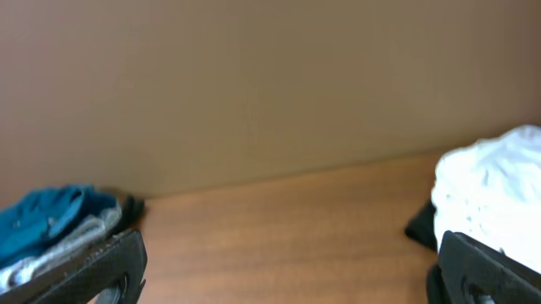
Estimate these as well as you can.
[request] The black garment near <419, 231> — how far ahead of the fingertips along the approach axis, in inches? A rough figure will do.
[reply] Approximately 11 inches
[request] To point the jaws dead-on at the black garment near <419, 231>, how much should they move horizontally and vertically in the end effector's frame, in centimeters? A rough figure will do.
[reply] Right: 17 centimeters, then down: 24 centimeters
